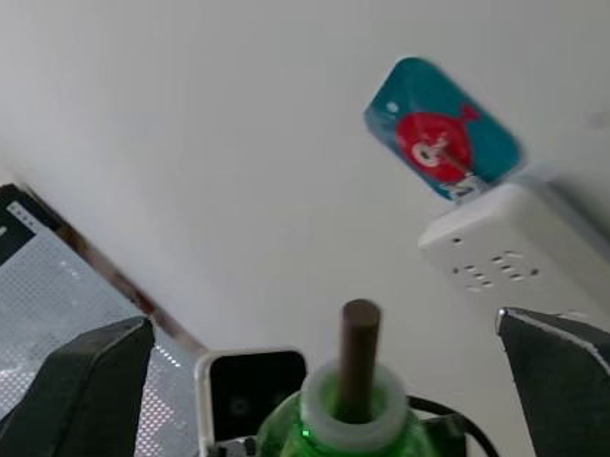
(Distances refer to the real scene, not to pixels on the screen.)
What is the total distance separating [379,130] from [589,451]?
0.26 m

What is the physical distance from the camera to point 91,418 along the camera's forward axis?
0.07 m

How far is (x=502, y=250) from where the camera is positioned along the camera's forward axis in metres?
0.28

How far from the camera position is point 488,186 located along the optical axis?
0.970 feet

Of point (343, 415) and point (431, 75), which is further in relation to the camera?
point (431, 75)

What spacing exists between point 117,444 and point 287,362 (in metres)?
0.15

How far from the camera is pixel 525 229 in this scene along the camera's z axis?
0.26 m

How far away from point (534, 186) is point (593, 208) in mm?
29

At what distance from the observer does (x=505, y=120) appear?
26.2cm

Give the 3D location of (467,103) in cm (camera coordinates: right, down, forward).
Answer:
(7.6, -5.8, 26.9)

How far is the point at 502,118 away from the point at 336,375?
0.20 m

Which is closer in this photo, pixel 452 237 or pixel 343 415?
pixel 343 415

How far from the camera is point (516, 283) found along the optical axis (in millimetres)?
289

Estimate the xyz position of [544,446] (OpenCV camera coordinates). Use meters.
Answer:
(0.039, 0.035, 0.089)

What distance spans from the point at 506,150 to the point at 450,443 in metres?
0.18

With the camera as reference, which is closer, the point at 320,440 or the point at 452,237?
the point at 320,440

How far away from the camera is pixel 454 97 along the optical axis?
0.893 feet

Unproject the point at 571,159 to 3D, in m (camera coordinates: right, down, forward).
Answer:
(0.117, -0.030, 0.253)

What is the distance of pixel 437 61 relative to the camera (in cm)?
26.5

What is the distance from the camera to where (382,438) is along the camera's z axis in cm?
10.0
